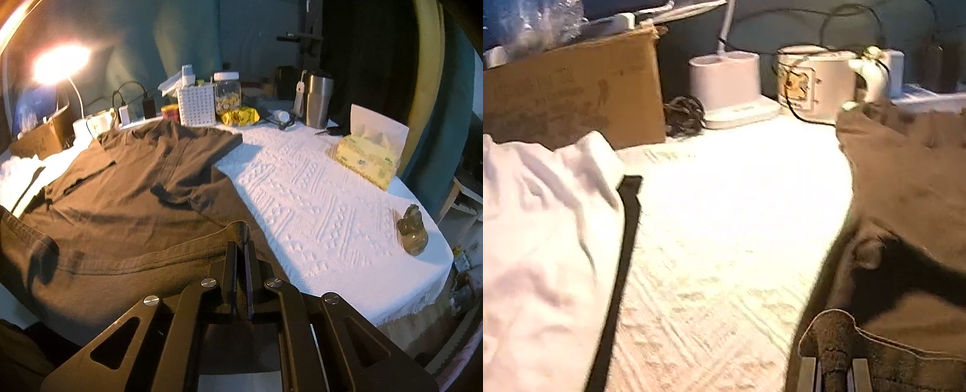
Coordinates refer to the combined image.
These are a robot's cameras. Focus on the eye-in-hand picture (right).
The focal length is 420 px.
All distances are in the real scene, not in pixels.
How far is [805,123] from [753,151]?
97 mm

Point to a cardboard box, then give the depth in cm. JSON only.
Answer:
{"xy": [565, 94], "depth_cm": 39.3}

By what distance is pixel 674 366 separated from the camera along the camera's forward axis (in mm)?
200

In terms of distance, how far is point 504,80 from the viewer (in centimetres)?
36.2

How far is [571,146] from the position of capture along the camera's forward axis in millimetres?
370

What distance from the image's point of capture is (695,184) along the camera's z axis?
1.208ft

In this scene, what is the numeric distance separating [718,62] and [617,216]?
0.272m

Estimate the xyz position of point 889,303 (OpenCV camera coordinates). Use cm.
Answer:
(9.0, 5.8, 21.2)

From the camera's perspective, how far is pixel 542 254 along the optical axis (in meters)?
0.263

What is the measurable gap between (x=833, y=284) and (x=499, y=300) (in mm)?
199

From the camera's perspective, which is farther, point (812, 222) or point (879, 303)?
point (812, 222)

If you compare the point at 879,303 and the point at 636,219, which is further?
the point at 636,219

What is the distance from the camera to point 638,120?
0.437 m

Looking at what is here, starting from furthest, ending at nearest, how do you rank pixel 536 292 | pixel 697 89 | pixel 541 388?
pixel 697 89 > pixel 536 292 > pixel 541 388

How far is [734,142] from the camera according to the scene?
1.464ft

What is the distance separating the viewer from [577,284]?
0.239m

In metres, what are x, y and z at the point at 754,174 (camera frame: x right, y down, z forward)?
(0.026, -0.019, 0.375)

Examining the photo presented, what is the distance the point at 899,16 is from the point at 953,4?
7.9 centimetres
